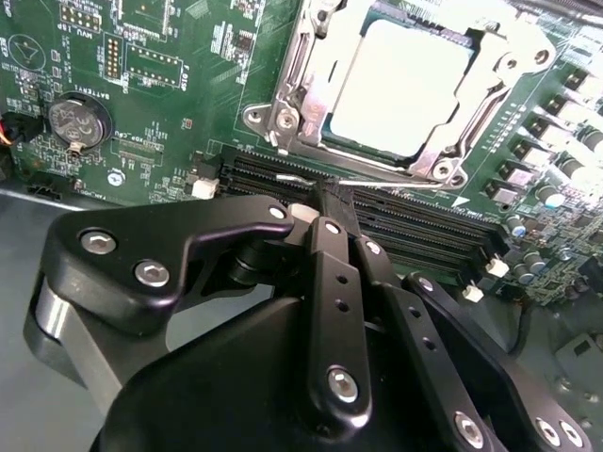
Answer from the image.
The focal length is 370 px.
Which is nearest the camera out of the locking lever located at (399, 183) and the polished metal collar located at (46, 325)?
the polished metal collar

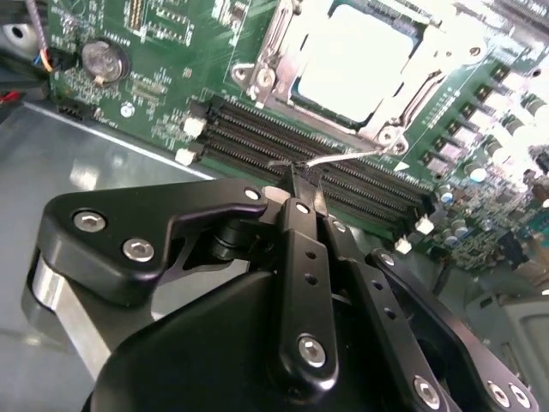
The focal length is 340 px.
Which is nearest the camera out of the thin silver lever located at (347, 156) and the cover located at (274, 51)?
the cover

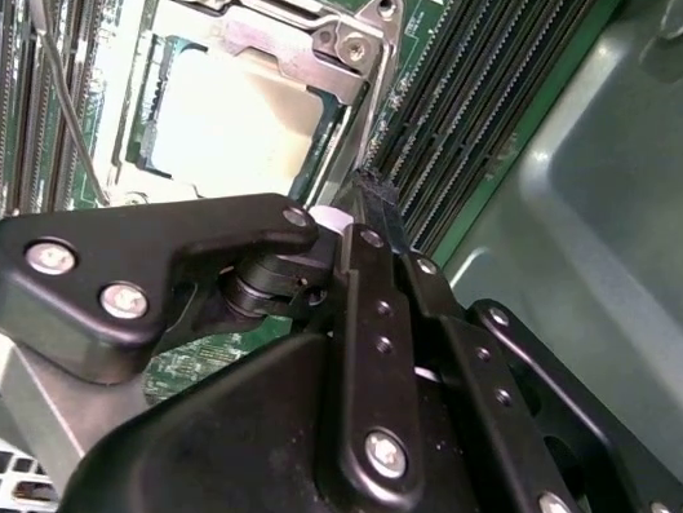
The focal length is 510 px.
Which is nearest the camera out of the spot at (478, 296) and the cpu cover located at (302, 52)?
the cpu cover located at (302, 52)

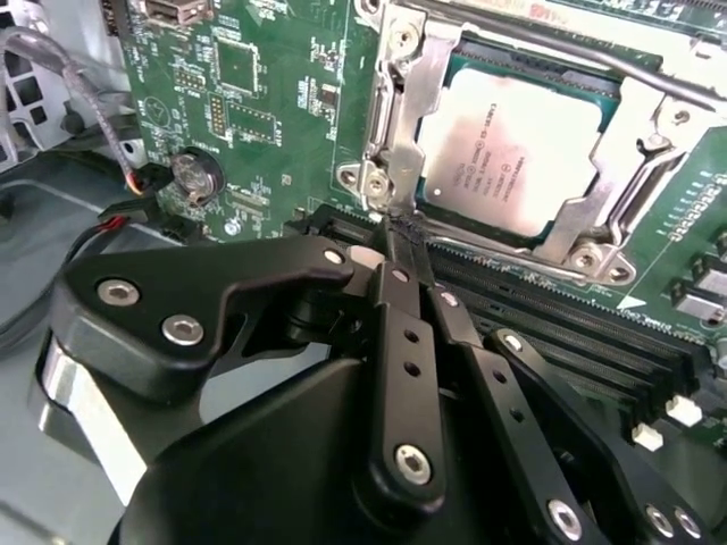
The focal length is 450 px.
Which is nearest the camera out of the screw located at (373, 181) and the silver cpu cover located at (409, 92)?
the silver cpu cover

